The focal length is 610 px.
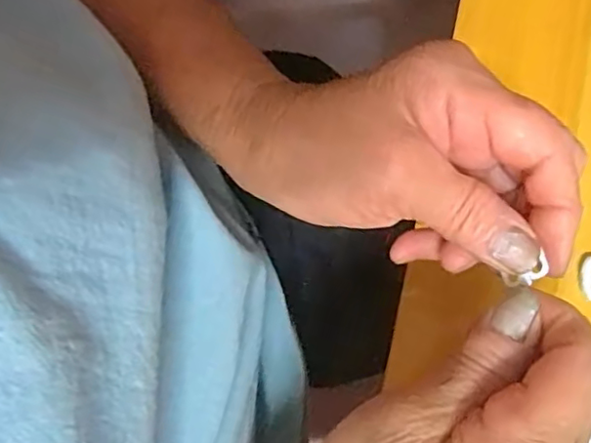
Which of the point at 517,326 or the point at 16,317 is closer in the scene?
the point at 16,317

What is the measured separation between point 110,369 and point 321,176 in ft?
0.309

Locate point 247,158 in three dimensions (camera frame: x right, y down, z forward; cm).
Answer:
(-1.7, -2.3, 22.9)

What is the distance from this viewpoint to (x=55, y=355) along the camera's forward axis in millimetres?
187

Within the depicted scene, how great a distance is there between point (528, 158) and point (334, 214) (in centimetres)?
7.0

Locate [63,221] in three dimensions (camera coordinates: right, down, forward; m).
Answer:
(-0.072, 0.000, 0.204)

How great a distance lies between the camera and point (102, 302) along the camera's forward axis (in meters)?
0.210

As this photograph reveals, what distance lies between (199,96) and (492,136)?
11.2cm

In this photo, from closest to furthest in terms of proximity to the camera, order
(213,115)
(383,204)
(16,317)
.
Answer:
(16,317)
(383,204)
(213,115)

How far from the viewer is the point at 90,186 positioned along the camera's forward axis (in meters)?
0.211

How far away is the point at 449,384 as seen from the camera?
19.3 centimetres

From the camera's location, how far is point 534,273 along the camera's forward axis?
21.1cm

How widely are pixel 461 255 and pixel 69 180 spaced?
0.467ft

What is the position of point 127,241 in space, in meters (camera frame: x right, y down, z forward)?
(-0.057, 0.007, 0.220)

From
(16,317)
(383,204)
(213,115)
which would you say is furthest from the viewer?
(213,115)

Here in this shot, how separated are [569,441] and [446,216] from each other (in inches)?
3.20

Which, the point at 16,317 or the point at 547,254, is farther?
the point at 547,254

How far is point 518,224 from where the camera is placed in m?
0.209

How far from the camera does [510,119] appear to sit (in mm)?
198

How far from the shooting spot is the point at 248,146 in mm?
228

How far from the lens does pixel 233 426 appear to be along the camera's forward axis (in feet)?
0.917

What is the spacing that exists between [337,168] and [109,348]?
0.096 metres

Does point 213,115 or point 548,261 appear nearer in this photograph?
point 548,261
